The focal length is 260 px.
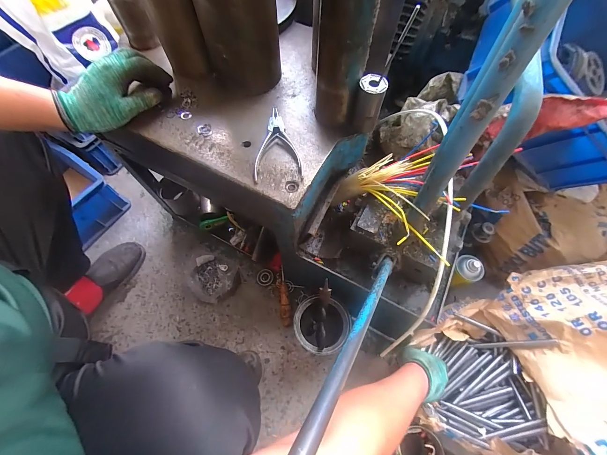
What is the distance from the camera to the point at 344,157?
44.6cm

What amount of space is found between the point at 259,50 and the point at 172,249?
0.625 meters

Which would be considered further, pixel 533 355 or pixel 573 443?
pixel 533 355

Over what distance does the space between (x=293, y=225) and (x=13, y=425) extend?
31.8cm

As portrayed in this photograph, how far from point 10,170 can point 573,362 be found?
98.3 centimetres

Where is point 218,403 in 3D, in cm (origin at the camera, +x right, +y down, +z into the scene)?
(-8.0, 16.7, 24.9)

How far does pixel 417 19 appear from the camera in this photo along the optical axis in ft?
1.770

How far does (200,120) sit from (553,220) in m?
0.793

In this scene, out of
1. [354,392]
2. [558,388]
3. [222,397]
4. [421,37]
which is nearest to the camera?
[222,397]

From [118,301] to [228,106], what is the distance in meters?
0.633

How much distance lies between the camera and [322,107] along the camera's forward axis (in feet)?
1.299

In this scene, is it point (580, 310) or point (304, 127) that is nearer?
point (304, 127)

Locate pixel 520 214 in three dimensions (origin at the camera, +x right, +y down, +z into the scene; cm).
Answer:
(51.9, -3.2, 63.0)

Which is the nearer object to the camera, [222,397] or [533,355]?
[222,397]

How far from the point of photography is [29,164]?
408 mm

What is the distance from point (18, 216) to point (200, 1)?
424 mm

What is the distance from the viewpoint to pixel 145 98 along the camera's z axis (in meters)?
0.397

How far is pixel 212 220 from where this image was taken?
765mm

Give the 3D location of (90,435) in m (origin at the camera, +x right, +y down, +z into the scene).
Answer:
(-0.173, 0.168, 0.213)

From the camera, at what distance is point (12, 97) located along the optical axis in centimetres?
32.9

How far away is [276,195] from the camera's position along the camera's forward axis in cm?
36.3

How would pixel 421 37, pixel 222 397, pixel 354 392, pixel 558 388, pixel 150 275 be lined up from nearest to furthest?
pixel 222 397, pixel 354 392, pixel 558 388, pixel 421 37, pixel 150 275

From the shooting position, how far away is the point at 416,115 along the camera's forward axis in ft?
1.645
